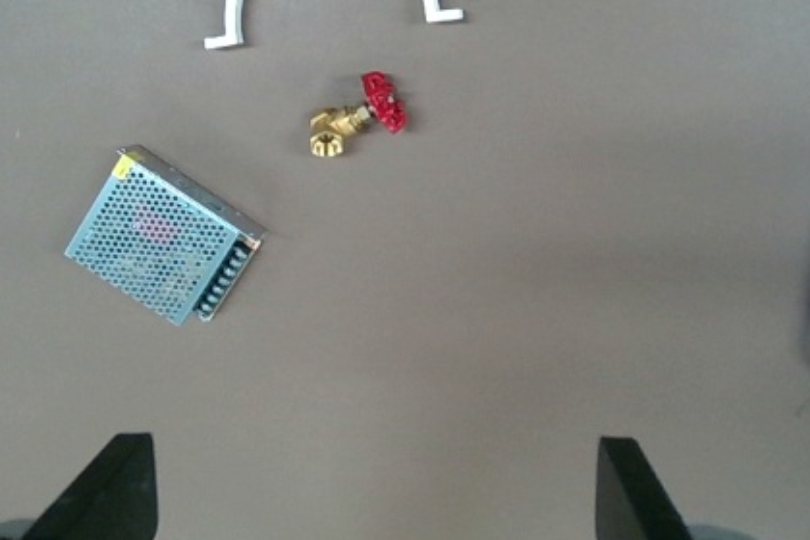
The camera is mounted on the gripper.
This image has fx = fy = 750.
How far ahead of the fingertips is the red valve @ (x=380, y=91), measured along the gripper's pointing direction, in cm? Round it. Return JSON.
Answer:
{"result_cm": 41}
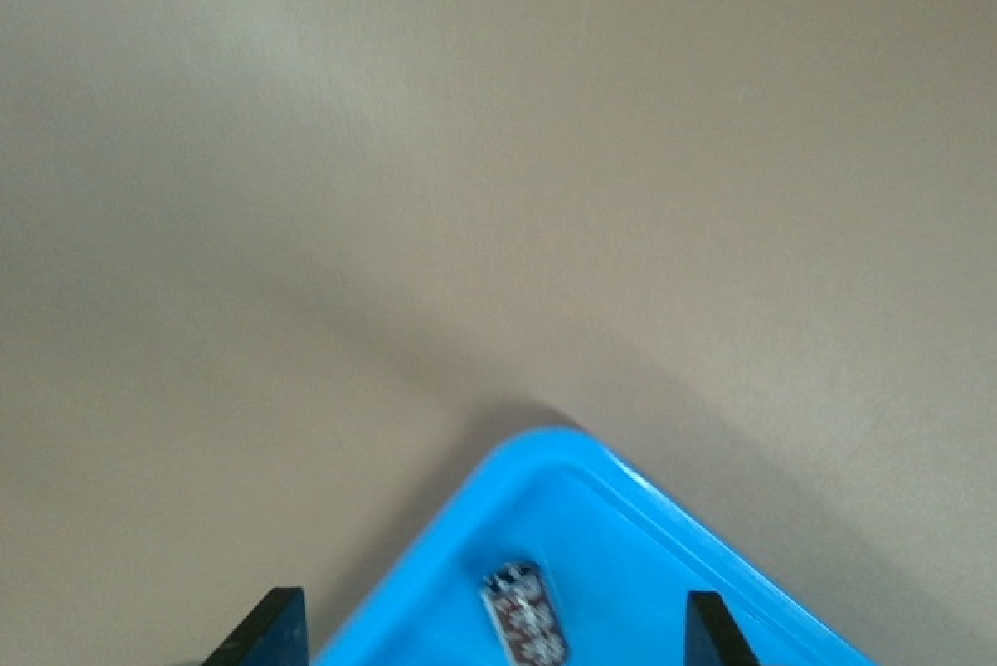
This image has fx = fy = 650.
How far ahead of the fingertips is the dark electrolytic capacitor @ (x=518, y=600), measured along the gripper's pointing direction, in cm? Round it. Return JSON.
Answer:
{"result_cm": 12}
